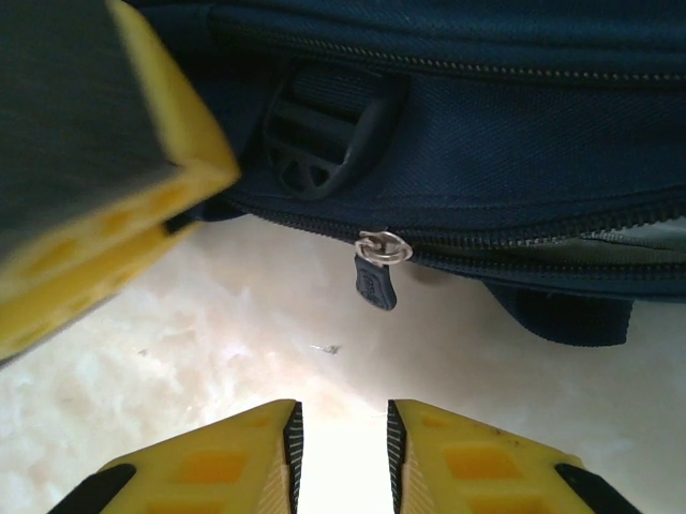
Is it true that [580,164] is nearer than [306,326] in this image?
Yes

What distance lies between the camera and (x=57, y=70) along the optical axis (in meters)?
0.062

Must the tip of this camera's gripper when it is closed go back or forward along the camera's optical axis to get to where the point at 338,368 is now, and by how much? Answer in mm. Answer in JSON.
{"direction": "forward", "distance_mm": 71}

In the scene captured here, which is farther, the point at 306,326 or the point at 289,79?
the point at 306,326

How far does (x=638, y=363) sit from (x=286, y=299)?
12.8cm

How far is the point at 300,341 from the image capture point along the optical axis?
170mm

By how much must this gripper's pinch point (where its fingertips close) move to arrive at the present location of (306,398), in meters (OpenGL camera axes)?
(-0.015, -0.019, -0.073)

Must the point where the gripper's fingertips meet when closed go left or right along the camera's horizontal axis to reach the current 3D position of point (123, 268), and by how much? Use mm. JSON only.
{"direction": "left", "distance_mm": 55}

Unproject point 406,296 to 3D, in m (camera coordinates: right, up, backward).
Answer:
(0.024, -0.013, -0.162)

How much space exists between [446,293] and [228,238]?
97mm

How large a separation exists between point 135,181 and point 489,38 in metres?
0.076

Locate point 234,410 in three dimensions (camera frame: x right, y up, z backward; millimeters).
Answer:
(-45, -62, -174)

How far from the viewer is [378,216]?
11.1cm

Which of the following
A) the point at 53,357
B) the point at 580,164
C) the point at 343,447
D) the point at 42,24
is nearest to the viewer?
the point at 42,24

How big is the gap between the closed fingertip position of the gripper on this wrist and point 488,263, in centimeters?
5.5

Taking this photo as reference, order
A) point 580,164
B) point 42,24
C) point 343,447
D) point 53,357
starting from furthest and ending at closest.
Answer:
point 53,357
point 343,447
point 580,164
point 42,24

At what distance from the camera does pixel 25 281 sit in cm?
6.5

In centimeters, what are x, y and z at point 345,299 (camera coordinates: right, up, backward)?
(0.1, -1.5, -16.8)

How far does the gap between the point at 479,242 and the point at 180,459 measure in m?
0.077

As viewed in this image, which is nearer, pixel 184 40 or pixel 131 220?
pixel 131 220

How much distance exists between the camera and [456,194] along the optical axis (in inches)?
3.98

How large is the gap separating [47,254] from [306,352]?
11.8cm

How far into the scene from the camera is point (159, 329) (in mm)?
190

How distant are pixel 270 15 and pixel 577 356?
141 millimetres

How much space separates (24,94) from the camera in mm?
58

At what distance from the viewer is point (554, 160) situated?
0.303 feet

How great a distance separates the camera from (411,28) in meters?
0.094
